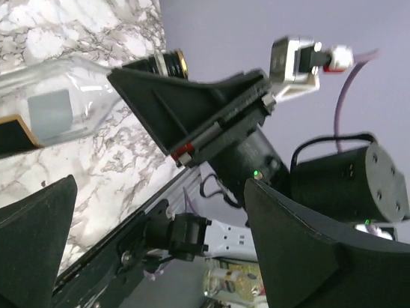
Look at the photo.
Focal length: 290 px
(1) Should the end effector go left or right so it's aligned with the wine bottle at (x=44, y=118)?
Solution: left
